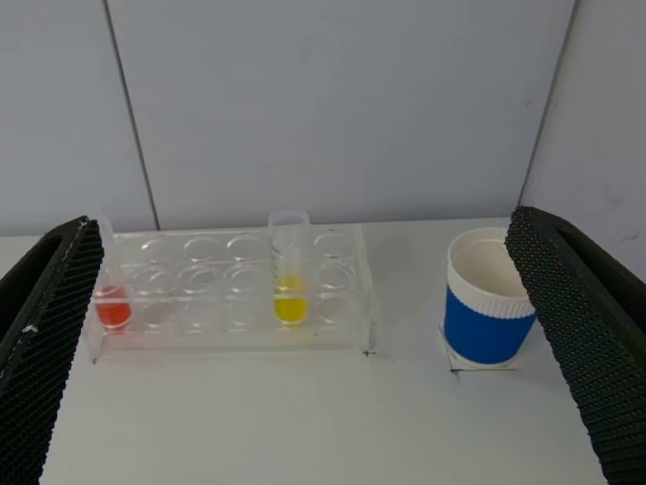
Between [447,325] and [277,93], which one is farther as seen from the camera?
[277,93]

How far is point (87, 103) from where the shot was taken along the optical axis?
489 mm

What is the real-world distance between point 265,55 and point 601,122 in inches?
11.22

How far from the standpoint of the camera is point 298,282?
1.347ft

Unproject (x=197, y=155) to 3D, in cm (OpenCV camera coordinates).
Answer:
(-12.8, -8.8, 53.5)

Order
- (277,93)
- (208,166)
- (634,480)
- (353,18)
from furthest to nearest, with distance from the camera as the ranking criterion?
(208,166)
(277,93)
(353,18)
(634,480)

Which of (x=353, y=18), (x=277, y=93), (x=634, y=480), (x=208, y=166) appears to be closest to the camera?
(x=634, y=480)

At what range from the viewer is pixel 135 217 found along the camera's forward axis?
1.890ft

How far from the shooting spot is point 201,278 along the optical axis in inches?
17.54

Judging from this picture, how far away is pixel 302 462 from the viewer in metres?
0.37

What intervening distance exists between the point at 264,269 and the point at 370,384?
12.5cm

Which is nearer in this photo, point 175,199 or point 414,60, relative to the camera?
point 414,60

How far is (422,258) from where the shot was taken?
1.782 feet

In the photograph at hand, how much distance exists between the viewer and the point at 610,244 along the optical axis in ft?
1.50

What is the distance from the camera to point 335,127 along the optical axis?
53.2 cm

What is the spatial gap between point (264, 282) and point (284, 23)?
223mm

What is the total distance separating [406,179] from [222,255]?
23.0 cm

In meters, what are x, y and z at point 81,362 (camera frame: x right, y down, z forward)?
(-0.204, 0.102, 0.433)

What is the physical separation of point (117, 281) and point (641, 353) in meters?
0.40

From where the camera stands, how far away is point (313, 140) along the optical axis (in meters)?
0.54

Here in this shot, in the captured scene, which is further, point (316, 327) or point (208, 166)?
point (208, 166)

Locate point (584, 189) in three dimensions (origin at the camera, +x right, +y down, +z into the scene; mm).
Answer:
(224, -45, 493)

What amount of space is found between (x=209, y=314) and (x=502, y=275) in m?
0.23
